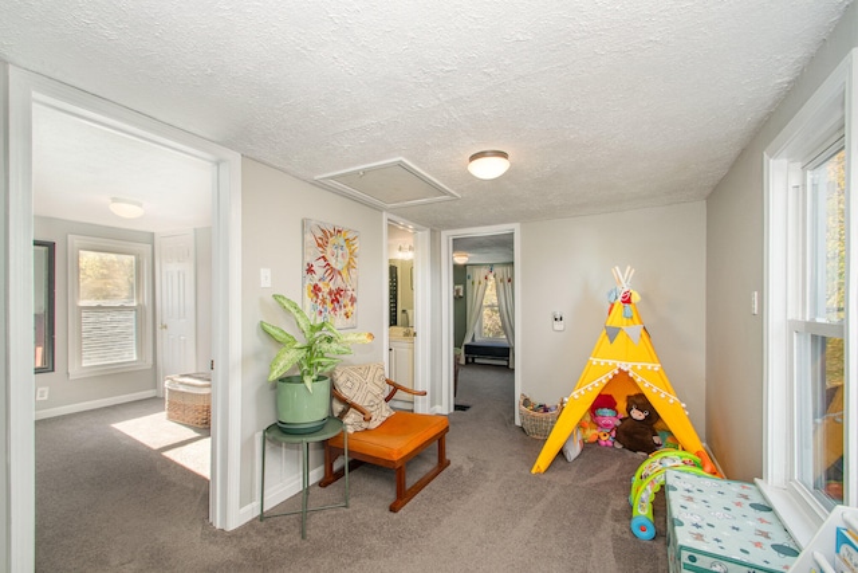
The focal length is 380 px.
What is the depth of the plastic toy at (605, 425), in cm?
336.5
